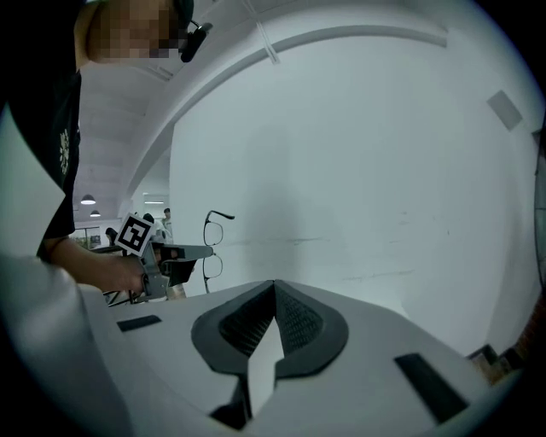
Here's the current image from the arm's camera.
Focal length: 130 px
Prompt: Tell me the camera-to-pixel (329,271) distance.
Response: 43.4 centimeters

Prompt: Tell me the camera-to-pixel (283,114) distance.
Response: 48.4 centimeters

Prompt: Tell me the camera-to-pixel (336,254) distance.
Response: 42.4 centimeters

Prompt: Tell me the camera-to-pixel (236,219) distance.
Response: 59.9 centimeters

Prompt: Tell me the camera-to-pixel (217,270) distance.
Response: 67.7 centimeters

